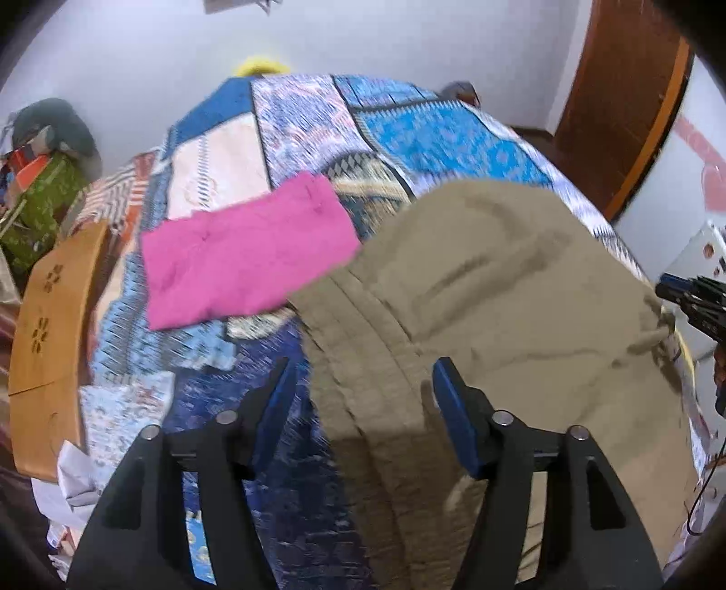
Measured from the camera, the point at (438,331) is 154 millimetres away.
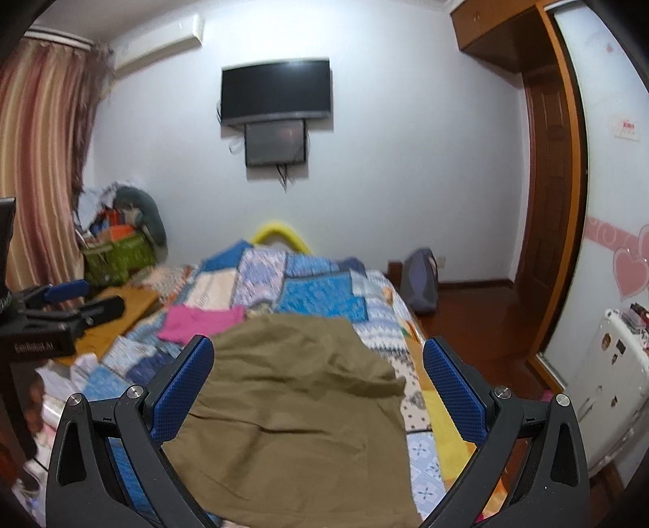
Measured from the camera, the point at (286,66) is 1231 millimetres away.
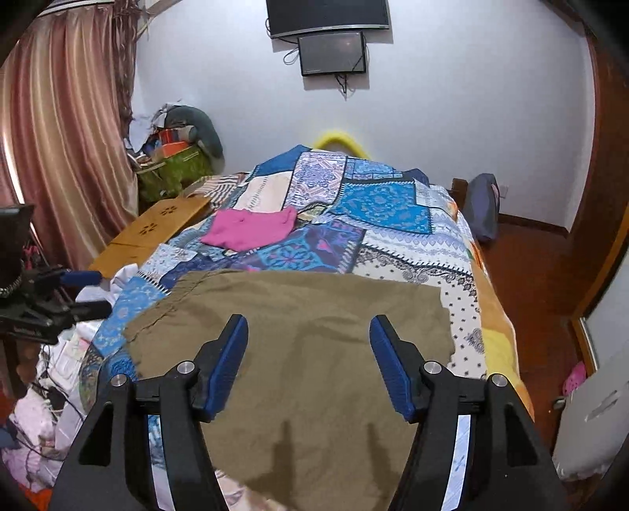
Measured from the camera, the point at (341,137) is 1426 millimetres away.
